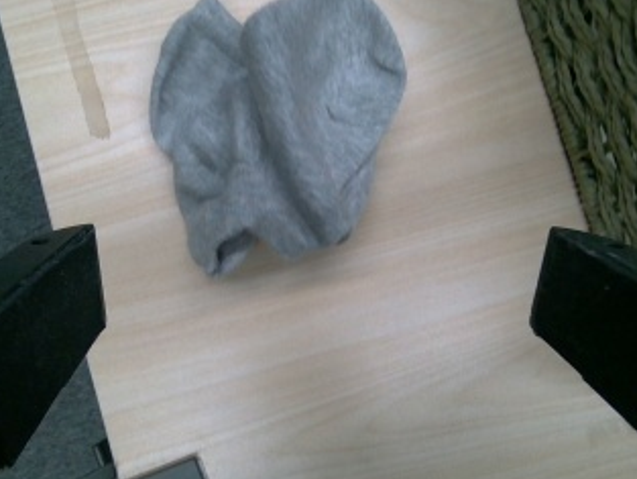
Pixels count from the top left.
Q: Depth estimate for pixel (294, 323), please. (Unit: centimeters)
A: 19.8 cm
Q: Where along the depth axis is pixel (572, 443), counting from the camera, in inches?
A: 8.1 in
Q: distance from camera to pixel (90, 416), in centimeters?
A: 79.1 cm
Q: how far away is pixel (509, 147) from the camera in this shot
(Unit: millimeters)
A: 209 mm
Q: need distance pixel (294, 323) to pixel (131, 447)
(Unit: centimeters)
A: 9.1 cm
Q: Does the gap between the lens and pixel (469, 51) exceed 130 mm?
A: Yes
